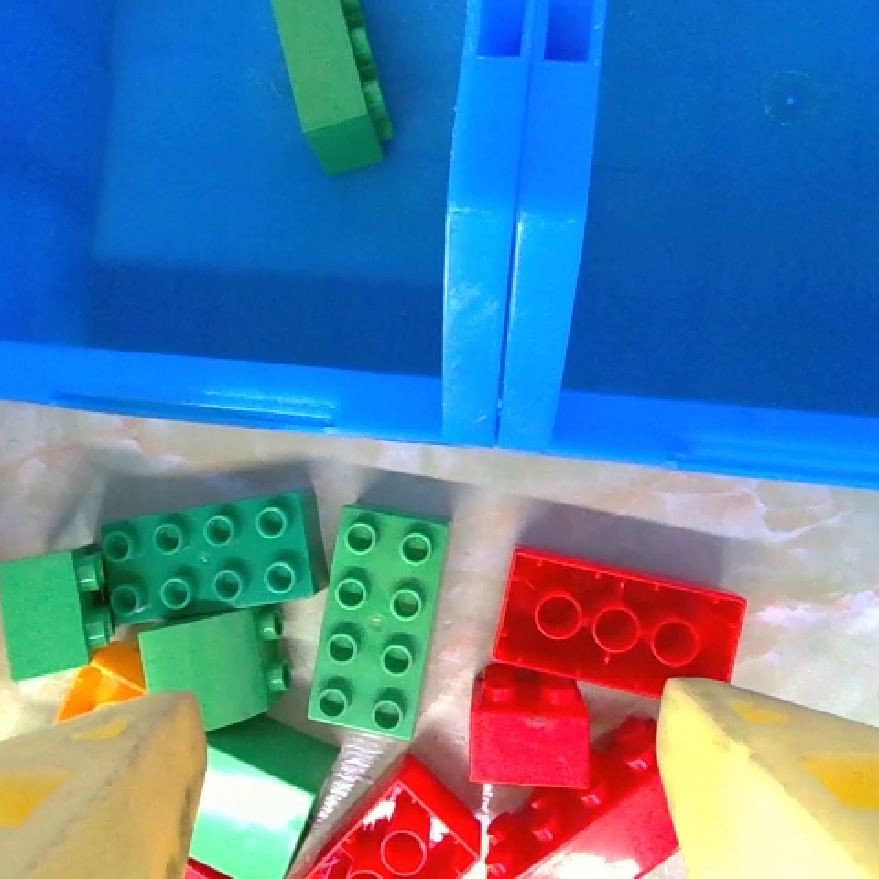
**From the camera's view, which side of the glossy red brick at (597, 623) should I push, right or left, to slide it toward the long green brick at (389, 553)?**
Right

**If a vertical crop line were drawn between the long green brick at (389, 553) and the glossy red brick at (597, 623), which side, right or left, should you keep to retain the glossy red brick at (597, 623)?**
Right

